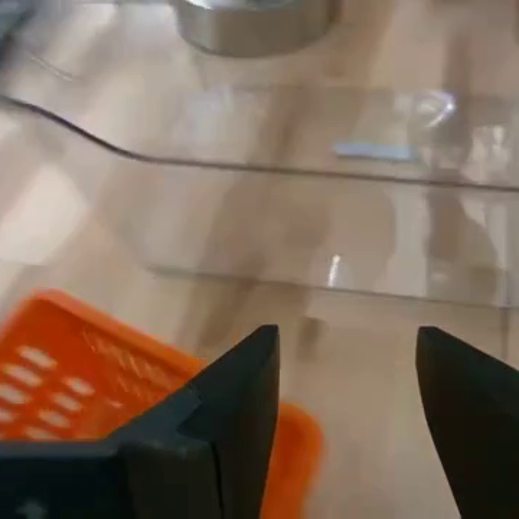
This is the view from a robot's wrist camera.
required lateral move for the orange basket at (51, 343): left
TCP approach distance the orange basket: 50 mm
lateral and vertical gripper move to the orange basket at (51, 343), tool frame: left 102 mm, down 29 mm
